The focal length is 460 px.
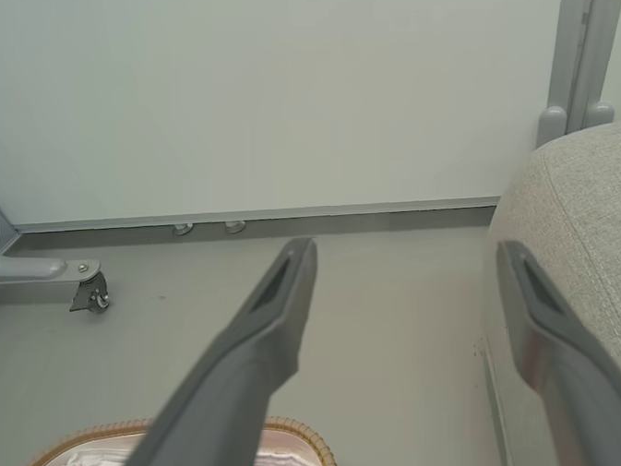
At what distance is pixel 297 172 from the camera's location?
0.772 m

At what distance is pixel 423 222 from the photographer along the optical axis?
0.852 metres

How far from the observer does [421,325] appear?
0.666 metres

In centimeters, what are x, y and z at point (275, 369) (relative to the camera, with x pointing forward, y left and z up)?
(8.9, 0.7, -2.6)

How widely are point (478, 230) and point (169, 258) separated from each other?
588 millimetres

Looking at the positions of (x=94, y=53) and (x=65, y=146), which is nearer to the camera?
(x=94, y=53)

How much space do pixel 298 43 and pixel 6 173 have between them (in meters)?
0.581

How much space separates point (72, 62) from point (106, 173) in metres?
0.186

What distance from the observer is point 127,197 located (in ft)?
2.850

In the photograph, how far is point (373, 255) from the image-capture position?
81.0 cm

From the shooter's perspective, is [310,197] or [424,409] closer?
[424,409]

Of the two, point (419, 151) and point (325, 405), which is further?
point (419, 151)

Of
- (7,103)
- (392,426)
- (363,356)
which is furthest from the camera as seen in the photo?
(7,103)

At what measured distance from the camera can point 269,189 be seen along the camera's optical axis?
804mm

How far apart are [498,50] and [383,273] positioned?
38.6cm

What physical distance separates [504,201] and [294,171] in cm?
42.0

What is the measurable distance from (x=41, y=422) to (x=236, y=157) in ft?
1.561

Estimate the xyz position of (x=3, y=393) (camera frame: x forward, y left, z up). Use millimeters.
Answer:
(743, 456, -241)

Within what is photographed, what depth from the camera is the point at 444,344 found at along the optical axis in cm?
62.7

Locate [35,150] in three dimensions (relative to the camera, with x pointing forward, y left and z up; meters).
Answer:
(0.838, 0.450, 0.136)

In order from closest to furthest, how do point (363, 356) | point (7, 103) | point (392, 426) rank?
point (392, 426) → point (363, 356) → point (7, 103)

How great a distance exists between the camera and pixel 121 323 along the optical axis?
0.811 meters

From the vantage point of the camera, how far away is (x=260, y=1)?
0.620 m
